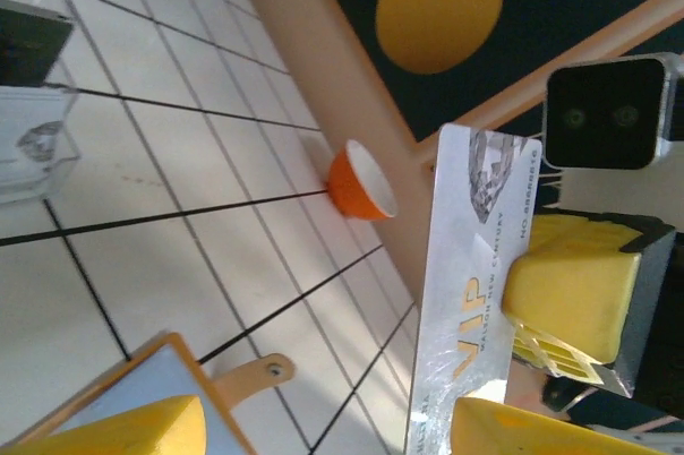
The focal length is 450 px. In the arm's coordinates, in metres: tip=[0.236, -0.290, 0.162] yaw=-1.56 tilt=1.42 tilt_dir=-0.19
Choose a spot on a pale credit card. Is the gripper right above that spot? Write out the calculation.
Pale credit card: pixel (486, 174)
Where the gripper would land: below the picture
Error right in the picture ≈ -0.003 m
Error up in the picture ≈ 0.044 m
Picture right, in the arm's axes = (cos(yaw), sin(yaw)) = (cos(-1.56), sin(-1.56)) = (0.011, -1.000)
Picture up, in the arm's axes = (-sin(yaw), cos(yaw)) = (1.000, 0.011)
Move = error right × picture right + error up × picture up = -0.003 × (0.011, -1.000) + 0.044 × (1.000, 0.011) = (0.044, 0.003) m
Target = tip + move = (0.236, -0.290) + (0.044, 0.003) = (0.280, -0.287) m
Distance to move = √(0.044² + 0.003²) = 0.044 m
Lined up (within 0.02 m)? 0.044 ≥ 0.02, so no
